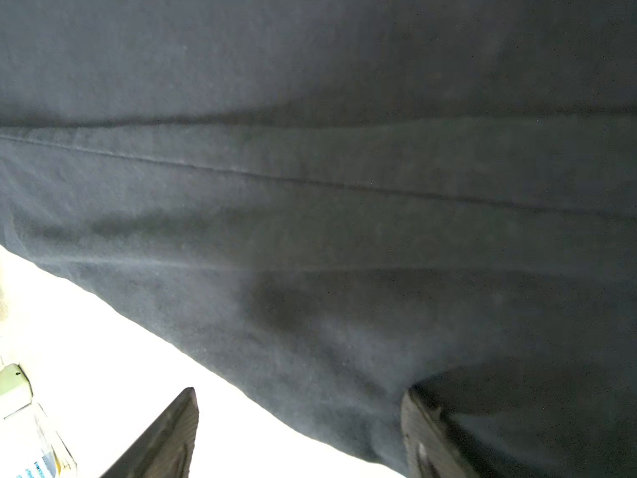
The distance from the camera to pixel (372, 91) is 7.2 centimeters.
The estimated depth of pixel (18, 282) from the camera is 30.2 centimeters.
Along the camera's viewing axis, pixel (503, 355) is 7.8 centimeters out.
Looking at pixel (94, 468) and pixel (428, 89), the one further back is pixel (94, 468).
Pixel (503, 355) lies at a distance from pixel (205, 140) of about 10.6 centimeters.
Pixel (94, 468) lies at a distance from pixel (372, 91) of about 55.3 centimeters.
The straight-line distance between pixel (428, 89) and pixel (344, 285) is 5.6 centimeters.
